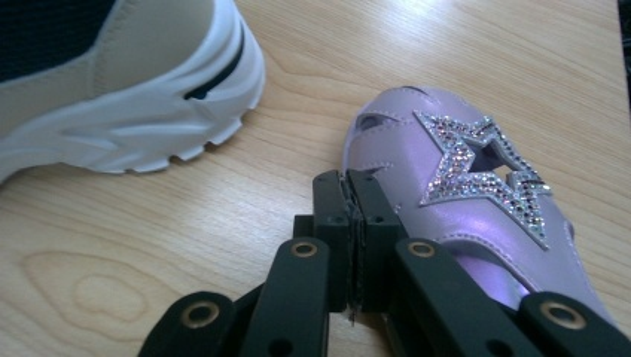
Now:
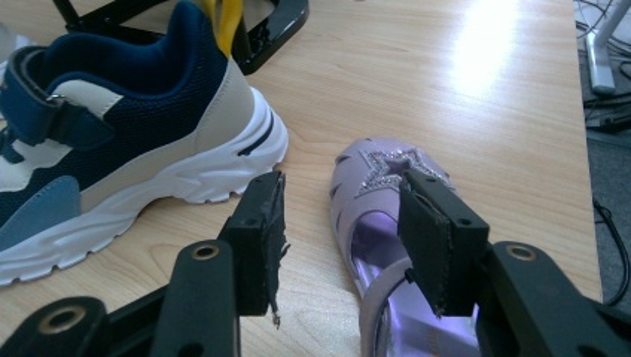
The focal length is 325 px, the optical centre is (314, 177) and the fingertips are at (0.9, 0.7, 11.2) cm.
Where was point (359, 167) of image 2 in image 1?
[418, 145]
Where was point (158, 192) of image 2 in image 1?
[29, 159]
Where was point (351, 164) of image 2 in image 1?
[399, 135]
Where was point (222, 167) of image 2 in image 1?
[155, 119]
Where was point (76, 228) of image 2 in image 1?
out of view
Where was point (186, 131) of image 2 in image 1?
[72, 51]
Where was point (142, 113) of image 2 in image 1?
out of view
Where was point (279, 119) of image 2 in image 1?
[250, 35]
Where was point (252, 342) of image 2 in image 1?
out of view
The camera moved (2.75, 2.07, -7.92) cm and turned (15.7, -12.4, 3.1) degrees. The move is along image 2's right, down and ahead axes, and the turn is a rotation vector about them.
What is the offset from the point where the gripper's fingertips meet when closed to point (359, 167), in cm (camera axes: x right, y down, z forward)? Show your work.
Same point in image 1: (418, 145)
Lens distortion: small
Corrected for the turn = (418, 145) rotated by (-15.7, 12.4, -3.1) degrees = (505, 228)
Shift in x = 505 − 359 = 146 px
Pixels from centre = 505 − 314 = 191 px
Depth = (focal length × move right − pixels from centre × move ahead) / shift = (325 × 2.75 − 191 × (-7.92)) / 146 = (893.75 − (-1512.72)) / 146 = 2406.47 / 146 = 16.5 cm
Right of the camera = (x − centre x) × depth / focal length = (359 − 314) × 16.5 / 325 = 2.3 cm
Down from the camera = (y − centre y) × depth / focal length = (167 − 177) × 16.5 / 325 = -0.5 cm
Offset = (right, down, depth) − fingertips = (2.3, -0.5, 16.5) − (0.9, 0.7, 11.2) = (1.4, -1.2, 5.3) cm
Between the fingers? no
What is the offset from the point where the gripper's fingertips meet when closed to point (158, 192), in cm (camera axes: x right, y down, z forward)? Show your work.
Same point in image 1: (29, 159)
Lens distortion: small
Corrected for the turn = (29, 159) rotated by (-15.7, 12.4, -3.1) degrees = (131, 258)
Shift in y = 258 − 192 = 66 px
Pixels from centre = 258 − 177 = 81 px
Depth = (focal length × move down − pixels from centre × move ahead) / shift = (325 × 2.07 − 81 × (-7.92)) / 66 = (672.75 − (-641.52)) / 66 = 1314.27 / 66 = 19.9 cm
Right of the camera = (x − centre x) × depth / focal length = (158 − 314) × 19.9 / 325 = -9.6 cm
Down from the camera = (y − centre y) × depth / focal length = (192 − 177) × 19.9 / 325 = 0.9 cm
Offset = (right, down, depth) − fingertips = (-9.6, 0.9, 19.9) − (0.9, 0.7, 11.2) = (-10.5, 0.2, 8.7) cm
Between the fingers? no
